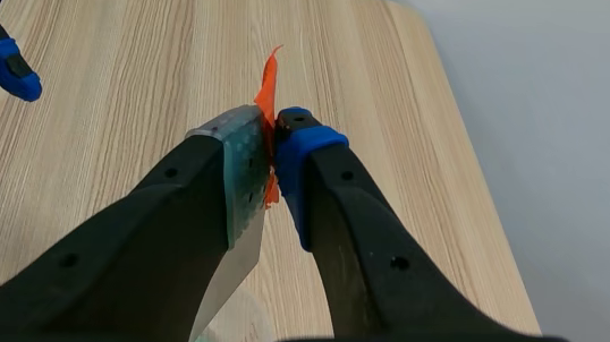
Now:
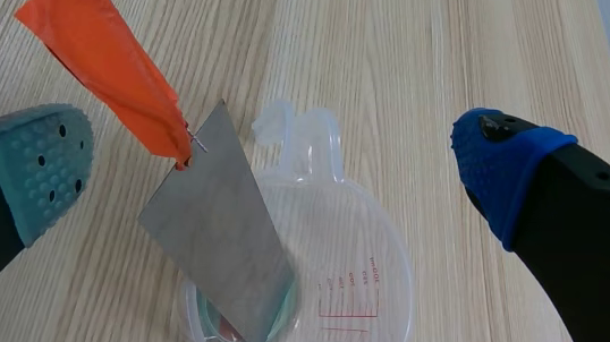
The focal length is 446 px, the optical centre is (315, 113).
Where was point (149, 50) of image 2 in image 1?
[94, 206]
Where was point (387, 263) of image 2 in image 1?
[259, 324]
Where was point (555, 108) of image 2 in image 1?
[416, 177]
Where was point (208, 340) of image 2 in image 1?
out of view
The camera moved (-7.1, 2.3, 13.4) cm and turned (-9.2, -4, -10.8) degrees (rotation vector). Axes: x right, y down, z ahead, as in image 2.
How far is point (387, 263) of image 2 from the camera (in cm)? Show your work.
In image 1: (259, 324)
Lens distortion: small
Without the rotation = (259, 324) rotated by (9.2, 4, 10.8) degrees = (263, 231)
Disparity in x = 263 − 387 = -124 px
Pixels from centre = 263 − 315 = -52 px
Depth = (focal length × move right − pixels from centre × move ahead) / disparity = (446 × (-7.1) − (-52) × 13.4) / (-124) = (-3166.6 − (-696.8)) / (-124) = -2469.8 / (-124) = 19.9 cm
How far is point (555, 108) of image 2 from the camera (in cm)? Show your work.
In image 1: (416, 177)
Lens distortion: small
Without the rotation = (416, 177) rotated by (9.2, 4, 10.8) degrees = (440, 127)
Disparity in x = 440 − 555 = -115 px
Pixels from centre = 440 − 315 = 125 px
Depth = (focal length × move right − pixels from centre × move ahead) / disparity = (446 × (-7.1) − 125 × 13.4) / (-115) = (-3166.6 − 1675) / (-115) = -4841.6 / (-115) = 42.1 cm
